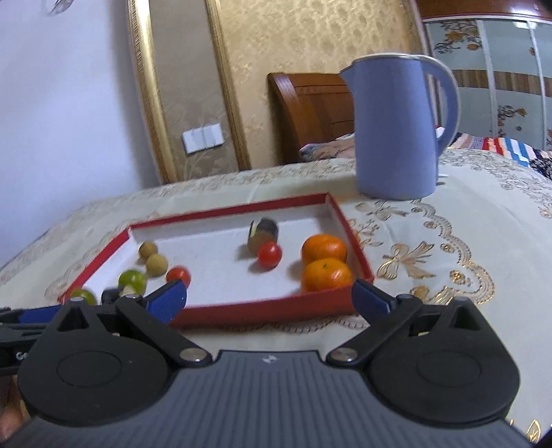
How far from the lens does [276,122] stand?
127.1cm

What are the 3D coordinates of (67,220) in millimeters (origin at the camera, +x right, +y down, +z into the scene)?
(-664, 3, 655)

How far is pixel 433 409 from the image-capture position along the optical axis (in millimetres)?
33

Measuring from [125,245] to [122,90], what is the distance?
33.79 inches

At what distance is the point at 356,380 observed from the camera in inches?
1.84

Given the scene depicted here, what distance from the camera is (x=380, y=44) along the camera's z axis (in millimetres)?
1654

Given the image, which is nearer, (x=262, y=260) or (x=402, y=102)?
(x=262, y=260)

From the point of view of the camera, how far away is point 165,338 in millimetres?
62

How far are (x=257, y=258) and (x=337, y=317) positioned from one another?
0.108 metres

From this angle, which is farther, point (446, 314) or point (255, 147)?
point (255, 147)

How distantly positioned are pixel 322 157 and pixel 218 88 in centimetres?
55.5

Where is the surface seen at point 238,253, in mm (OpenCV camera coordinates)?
(-37, 41, 308)

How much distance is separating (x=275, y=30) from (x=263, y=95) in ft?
1.393

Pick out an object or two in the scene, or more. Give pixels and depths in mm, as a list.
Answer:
- red-rimmed white tray (262, 312): 188 mm
- blue-purple kettle (396, 127): 336 mm

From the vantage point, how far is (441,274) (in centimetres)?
20.1

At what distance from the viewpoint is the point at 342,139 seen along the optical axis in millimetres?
1270

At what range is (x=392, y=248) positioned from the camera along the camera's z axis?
259 millimetres

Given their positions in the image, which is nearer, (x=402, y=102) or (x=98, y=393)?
(x=98, y=393)
